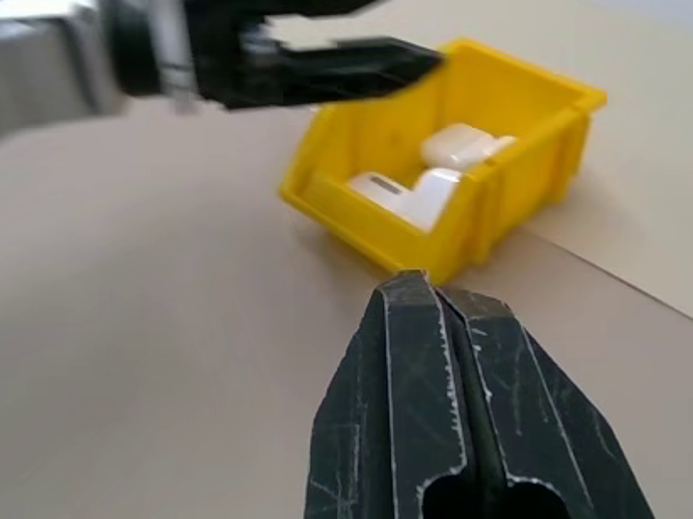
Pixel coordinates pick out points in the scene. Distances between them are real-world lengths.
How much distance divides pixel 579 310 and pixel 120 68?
0.256m

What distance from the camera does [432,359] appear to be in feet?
0.230

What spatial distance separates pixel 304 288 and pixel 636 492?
30.7 centimetres

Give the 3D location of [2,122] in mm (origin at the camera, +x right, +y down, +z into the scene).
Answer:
(-145, -58, 289)

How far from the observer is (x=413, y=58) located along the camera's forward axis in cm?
31.0

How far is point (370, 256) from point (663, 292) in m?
0.167

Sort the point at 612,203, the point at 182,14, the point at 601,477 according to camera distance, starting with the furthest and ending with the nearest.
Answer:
the point at 612,203
the point at 182,14
the point at 601,477

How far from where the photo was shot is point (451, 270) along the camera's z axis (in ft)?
1.175

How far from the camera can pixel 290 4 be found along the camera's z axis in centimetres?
32.6

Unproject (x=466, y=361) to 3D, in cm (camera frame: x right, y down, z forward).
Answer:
(1.3, 1.1, 7.2)

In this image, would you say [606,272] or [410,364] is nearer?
[410,364]

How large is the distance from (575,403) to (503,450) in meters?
0.011

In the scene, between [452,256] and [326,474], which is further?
[452,256]

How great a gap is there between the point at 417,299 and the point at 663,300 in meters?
0.325

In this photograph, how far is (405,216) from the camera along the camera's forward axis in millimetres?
368

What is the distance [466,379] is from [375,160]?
35.9 centimetres

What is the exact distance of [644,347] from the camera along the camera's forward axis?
334 mm

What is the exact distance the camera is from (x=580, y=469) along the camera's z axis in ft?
0.198

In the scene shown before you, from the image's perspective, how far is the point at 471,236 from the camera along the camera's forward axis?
0.362m

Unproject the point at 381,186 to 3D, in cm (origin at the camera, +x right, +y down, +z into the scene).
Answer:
(2.1, -4.2, 38.6)

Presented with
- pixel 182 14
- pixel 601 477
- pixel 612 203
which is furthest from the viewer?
pixel 612 203

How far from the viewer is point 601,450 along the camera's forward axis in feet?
0.206
